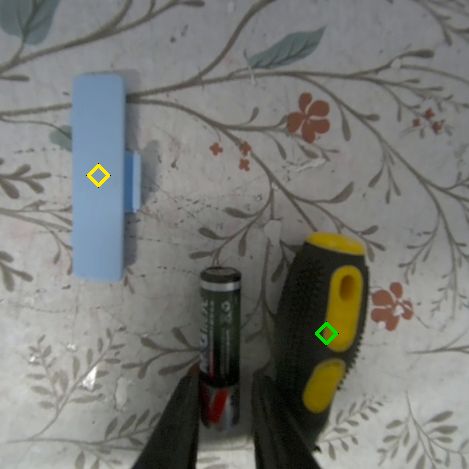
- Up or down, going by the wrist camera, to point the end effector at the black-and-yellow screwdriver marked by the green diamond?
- Should be up.
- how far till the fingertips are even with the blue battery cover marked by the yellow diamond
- 1.9cm forward.
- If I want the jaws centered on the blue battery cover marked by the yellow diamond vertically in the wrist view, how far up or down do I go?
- Nudge it 6.6cm up.
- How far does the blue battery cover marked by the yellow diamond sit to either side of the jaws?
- 4.0cm left, approximately.
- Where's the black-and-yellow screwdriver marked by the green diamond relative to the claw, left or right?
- I'm going with right.
